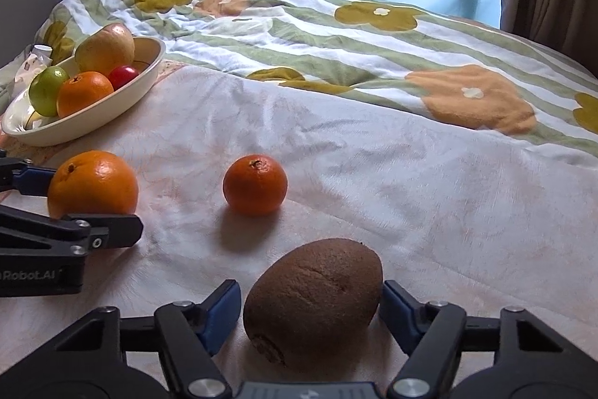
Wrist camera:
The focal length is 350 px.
Input: Facing the camera, which way do I nudge the small orange fruit at pixel (255, 184) so it gets nearer the green apple, my right or left?
Output: right
Input: Between the green apple and the small orange fruit at pixel (255, 184), which would min() with key set to pixel x return, the green apple or the small orange fruit at pixel (255, 184)?
Output: the green apple
